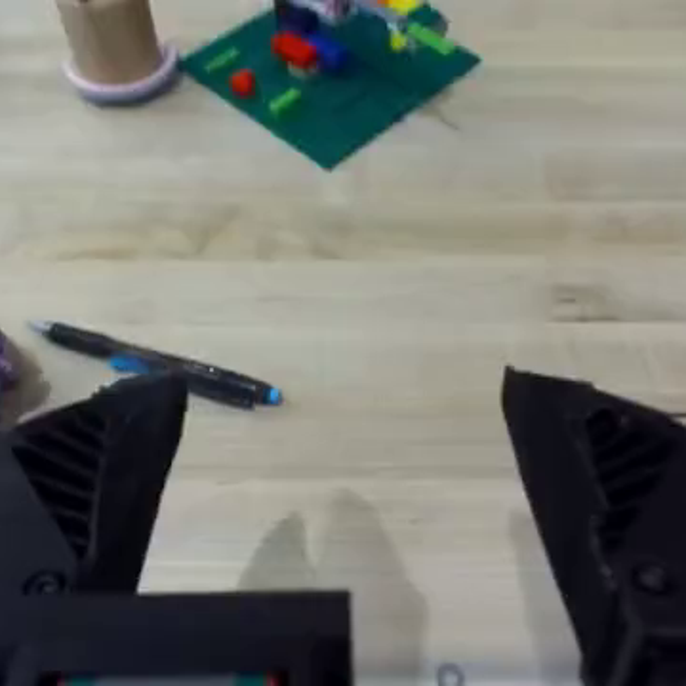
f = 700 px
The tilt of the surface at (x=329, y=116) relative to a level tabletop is 3 degrees.
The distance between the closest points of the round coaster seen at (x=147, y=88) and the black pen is 18.6cm.
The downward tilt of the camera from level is 58 degrees.
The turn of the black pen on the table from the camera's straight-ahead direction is 70 degrees.
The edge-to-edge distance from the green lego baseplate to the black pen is 16.7cm.
